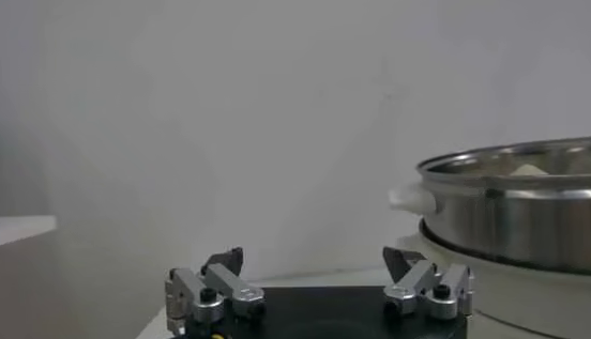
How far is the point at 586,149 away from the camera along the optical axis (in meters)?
0.428

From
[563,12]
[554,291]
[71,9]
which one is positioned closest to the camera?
[554,291]

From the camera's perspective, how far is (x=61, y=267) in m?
0.733

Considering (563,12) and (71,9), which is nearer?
(563,12)

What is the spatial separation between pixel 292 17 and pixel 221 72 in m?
0.164

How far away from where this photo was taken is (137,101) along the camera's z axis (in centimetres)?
67.3

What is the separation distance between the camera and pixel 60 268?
0.734 metres

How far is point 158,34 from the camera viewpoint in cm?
65.3

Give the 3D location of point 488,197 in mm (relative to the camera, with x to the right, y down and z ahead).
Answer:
(153, 22, 277)

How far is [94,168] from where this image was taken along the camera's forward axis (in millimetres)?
698

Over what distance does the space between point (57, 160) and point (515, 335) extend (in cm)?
79.5

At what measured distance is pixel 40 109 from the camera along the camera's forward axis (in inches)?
27.20

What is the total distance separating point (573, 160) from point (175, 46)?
649 mm

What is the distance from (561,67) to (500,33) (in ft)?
0.403

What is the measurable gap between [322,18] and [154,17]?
1.021 ft

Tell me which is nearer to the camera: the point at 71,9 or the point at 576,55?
the point at 576,55

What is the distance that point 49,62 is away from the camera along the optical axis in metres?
0.677

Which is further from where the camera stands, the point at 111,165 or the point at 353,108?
the point at 111,165

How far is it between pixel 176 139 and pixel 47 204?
0.311 meters

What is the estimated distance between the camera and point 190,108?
66.7 cm

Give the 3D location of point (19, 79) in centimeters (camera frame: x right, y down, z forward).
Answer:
(-54.3, -17.7, 68.6)

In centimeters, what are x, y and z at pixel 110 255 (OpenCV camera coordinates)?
(-38.1, 17.6, 72.0)

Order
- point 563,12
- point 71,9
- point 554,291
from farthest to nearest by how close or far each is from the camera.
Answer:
point 71,9 > point 563,12 > point 554,291
